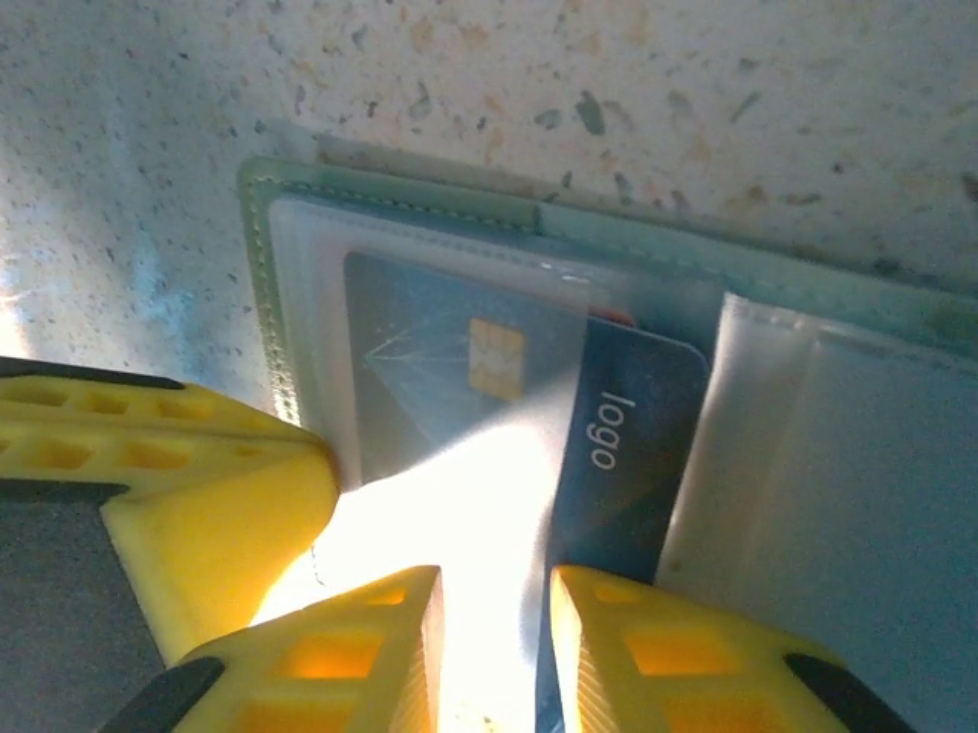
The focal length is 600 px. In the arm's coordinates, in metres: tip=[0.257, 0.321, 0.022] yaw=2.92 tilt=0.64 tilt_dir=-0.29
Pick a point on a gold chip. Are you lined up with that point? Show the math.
Gold chip: at (497, 359)
Spot straight below the gripper: (525, 569)
Gap right in the image ≈ -0.003 m
Gap up in the image ≈ 0.037 m
Image right, in the arm's axes = (cos(yaw), sin(yaw)) = (cos(2.92), sin(2.92)) = (-0.976, 0.220)
Image up, in the arm's axes = (-sin(yaw), cos(yaw)) = (-0.220, -0.976)
Move = gap right × image right + gap up × image up = -0.003 × (-0.976, 0.220) + 0.037 × (-0.220, -0.976) = (-0.005, -0.037) m
New position = tip + move = (0.257, 0.321) + (-0.005, -0.037) = (0.252, 0.284) m
Length of the move = √((-0.005)² + (-0.037)²) = 0.037 m
Lined up (within 0.02 m)? 0.037 ≥ 0.02, so no
